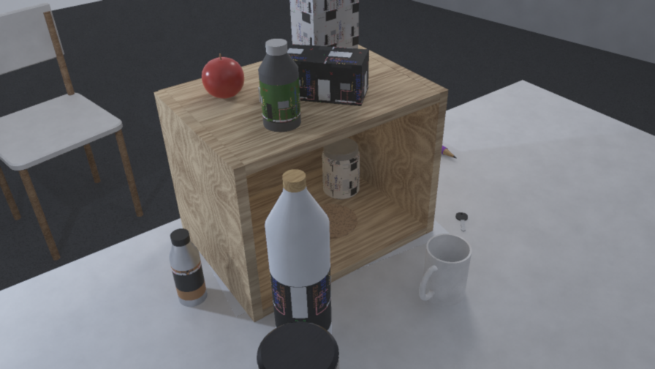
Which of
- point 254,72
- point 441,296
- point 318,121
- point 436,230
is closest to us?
point 318,121

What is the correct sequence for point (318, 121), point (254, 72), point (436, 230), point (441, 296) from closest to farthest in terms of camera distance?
point (318, 121)
point (441, 296)
point (254, 72)
point (436, 230)

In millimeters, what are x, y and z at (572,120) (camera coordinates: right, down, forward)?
(623, -162, 1482)

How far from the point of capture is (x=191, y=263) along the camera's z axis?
940 millimetres

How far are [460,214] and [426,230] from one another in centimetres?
9.5

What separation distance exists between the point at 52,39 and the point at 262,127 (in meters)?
1.873

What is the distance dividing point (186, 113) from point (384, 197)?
18.27 inches

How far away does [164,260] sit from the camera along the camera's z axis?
1.086 metres

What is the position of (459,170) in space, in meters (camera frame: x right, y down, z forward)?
(0.296, -0.030, 1.307)

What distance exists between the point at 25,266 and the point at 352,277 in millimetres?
1784

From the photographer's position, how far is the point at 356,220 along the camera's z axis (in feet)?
3.724

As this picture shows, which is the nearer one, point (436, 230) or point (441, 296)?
point (441, 296)

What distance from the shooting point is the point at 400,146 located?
1102mm

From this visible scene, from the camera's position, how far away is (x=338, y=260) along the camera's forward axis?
1.050 metres

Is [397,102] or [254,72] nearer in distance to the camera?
[397,102]

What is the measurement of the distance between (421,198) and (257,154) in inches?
15.92

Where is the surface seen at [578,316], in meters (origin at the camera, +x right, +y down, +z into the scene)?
(0.411, 0.216, 0.955)

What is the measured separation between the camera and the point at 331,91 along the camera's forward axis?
922 mm

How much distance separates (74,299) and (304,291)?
0.452 m

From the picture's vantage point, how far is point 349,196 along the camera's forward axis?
1.193 meters

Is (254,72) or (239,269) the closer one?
(239,269)

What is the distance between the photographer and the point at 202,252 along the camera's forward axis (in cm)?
108.3

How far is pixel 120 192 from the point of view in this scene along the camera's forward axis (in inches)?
106.73
